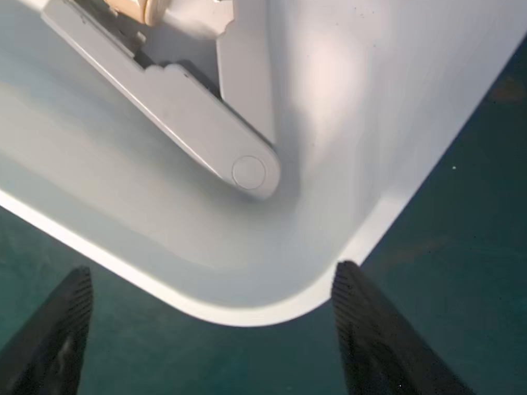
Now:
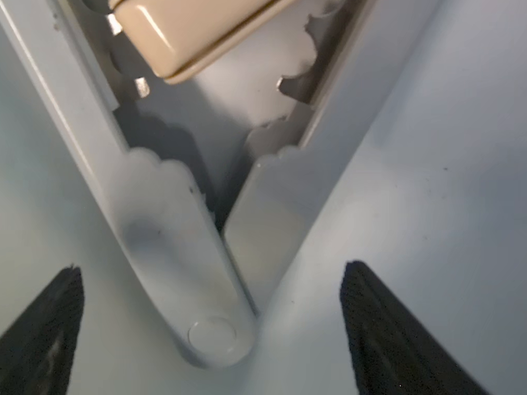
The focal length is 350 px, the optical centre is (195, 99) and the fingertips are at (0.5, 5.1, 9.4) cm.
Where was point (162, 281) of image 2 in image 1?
[199, 144]
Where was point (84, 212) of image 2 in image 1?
[147, 137]
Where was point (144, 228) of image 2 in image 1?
[172, 111]
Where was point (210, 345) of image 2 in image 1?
[251, 181]
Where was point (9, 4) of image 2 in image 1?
[58, 21]
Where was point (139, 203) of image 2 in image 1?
[163, 98]
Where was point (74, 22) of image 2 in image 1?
[92, 18]
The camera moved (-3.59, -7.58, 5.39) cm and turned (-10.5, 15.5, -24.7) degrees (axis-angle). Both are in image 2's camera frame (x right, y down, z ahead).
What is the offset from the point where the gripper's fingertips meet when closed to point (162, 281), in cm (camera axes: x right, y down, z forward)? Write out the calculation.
Same point in image 1: (199, 144)
Lens distortion: small
With the camera's turn undone = (199, 144) rotated by (10.5, -15.5, 24.7) degrees = (99, 58)
Parallax in y = 58 - 281 = -223 px
Pixels from centre = 58 - 99 = -41 px
Depth = (focal length * move down - pixels from centre * move ahead) / parallax = (350 * (-7.58) - (-41) * 5.39) / (-223) = (-2653 - (-220.99)) / (-223) = -2432.01 / (-223) = 10.9 cm
Right of the camera ≈ -1.0 cm
Down from the camera ≈ 5.3 cm
From the fingertips = (right, down, depth) - fingertips = (-1.0, 5.3, 10.9) - (0.5, 5.1, 9.4) = (-1.5, 0.2, 1.5) cm
Would the fingertips close on that exact spot? maybe
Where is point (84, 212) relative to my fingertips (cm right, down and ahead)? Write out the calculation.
Same point in image 1: (147, 137)
Lens distortion: small
With the camera's turn undone = (147, 137) rotated by (10.5, -15.5, 24.7) degrees = (48, 28)
Parallax in y = 28 - 212 = -184 px
Pixels from centre = 28 - 99 = -71 px
Depth = (focal length * move down - pixels from centre * move ahead) / parallax = (350 * (-7.58) - (-71) * 5.39) / (-184) = (-2653 - (-382.69)) / (-184) = -2270.31 / (-184) = 12.3 cm
Right of the camera ≈ -3.9 cm
Down from the camera ≈ 3.7 cm
From the fingertips = (right, down, depth) - fingertips = (-3.9, 3.7, 12.3) - (0.5, 5.1, 9.4) = (-4.4, -1.4, 2.9) cm
Would the fingertips close on that exact spot? no
